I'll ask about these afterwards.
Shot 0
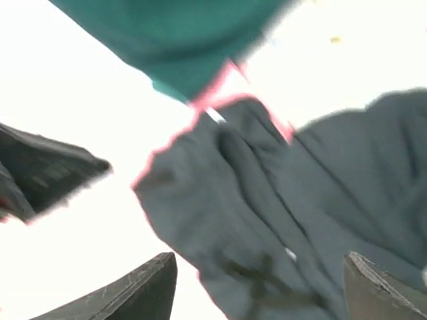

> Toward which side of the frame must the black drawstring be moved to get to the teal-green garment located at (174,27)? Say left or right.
Left.
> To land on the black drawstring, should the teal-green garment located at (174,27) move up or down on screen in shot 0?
Down.
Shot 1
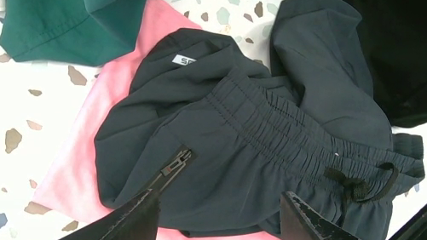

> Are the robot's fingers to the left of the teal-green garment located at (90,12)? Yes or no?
No.
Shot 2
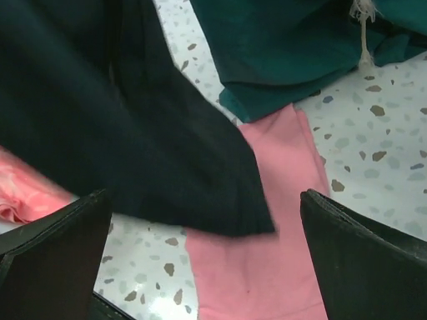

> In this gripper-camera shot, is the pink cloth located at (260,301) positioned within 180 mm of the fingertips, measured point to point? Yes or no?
No.
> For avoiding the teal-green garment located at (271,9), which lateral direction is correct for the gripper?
Left.
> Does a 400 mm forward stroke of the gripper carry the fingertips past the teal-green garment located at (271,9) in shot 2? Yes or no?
Yes.
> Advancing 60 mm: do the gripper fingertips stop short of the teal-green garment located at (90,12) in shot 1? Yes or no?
Yes.
